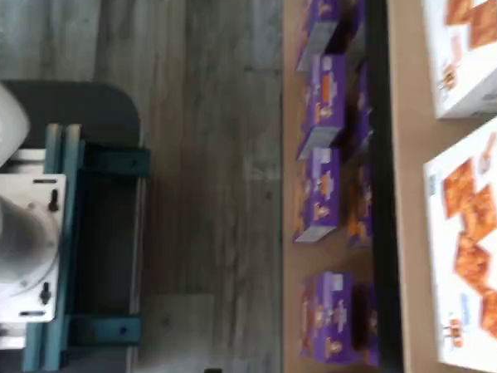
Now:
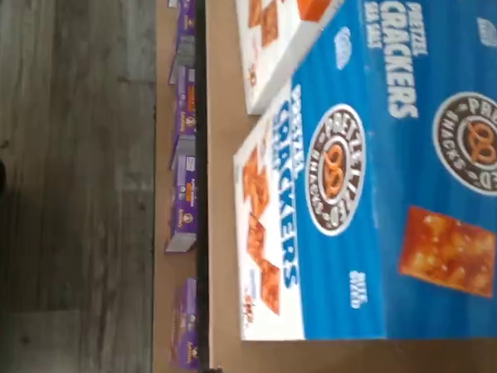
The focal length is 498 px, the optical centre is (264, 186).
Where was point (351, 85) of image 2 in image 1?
out of view
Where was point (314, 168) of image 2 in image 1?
out of view
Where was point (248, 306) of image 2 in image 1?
[455, 330]
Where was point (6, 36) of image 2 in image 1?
[142, 31]
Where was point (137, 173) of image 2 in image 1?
[263, 162]
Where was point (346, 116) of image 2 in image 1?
out of view
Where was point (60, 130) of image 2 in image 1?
[192, 120]
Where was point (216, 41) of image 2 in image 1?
[401, 39]
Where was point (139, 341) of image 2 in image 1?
[269, 328]
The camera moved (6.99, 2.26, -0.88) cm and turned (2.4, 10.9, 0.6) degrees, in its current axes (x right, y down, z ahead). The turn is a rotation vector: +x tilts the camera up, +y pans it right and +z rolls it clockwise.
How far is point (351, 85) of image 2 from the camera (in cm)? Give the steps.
In image 1: out of view, so can't triangulate
Estimated depth ≈ 20.5 cm
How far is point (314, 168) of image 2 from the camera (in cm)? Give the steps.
In image 1: out of view, so can't triangulate
Estimated depth ≈ 23.6 cm
